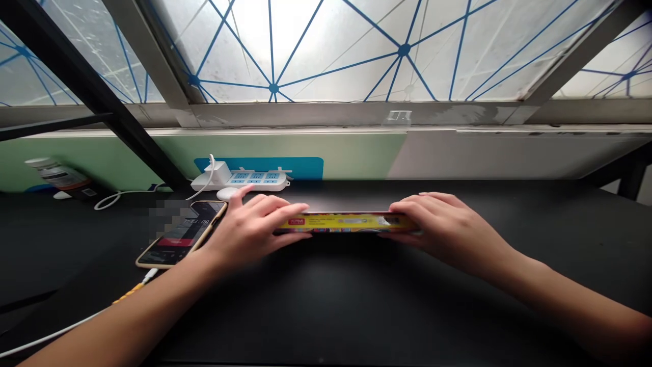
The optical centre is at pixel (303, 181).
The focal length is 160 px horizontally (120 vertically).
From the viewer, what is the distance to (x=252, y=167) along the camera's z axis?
1.482 feet

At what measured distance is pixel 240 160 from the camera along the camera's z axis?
17.21 inches

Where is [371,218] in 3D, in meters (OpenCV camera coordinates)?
(0.096, 0.069, 0.228)

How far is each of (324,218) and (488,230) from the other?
0.18m

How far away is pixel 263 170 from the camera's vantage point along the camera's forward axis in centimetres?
45.6

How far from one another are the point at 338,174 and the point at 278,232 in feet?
0.92

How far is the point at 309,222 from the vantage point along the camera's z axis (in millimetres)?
232

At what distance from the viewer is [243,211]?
0.20m

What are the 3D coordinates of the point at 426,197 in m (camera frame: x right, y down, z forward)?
(0.156, 0.027, 0.205)

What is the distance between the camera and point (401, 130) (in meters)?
0.37

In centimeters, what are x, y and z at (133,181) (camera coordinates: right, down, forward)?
(-61.9, -0.1, 58.1)

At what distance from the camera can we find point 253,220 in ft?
0.60

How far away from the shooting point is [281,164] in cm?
44.3

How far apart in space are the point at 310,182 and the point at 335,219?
262 mm

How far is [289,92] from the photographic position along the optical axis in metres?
0.37
